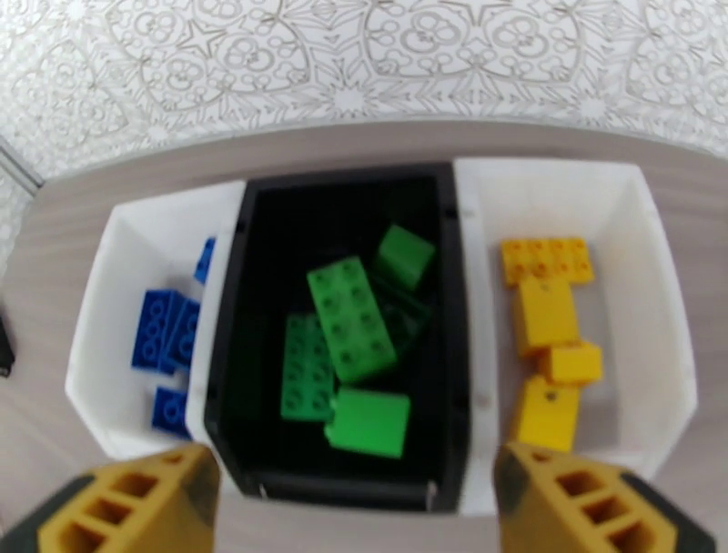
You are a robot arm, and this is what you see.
1. Out of point 475,321 and point 379,336, which one is the farther away?
point 379,336
2. Tell me the distance from the camera to the bins at pixel 657,273.
15.2 centimetres
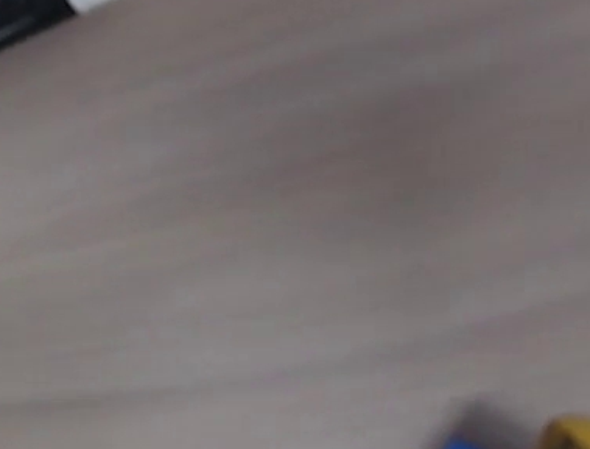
3. Tell me the distance from the camera to point 207,208.
26.4 centimetres
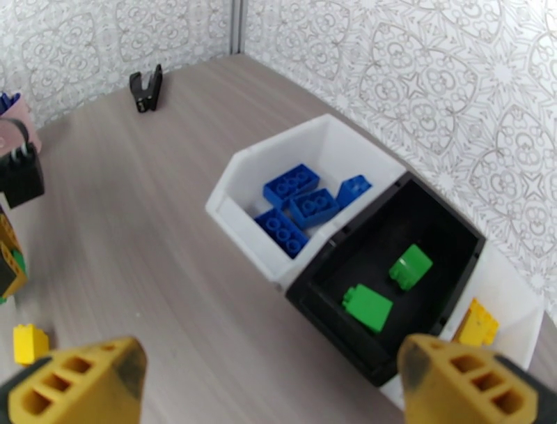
4. Tell me the distance from the camera to the white bin at pixel 327,146.
35.8 centimetres
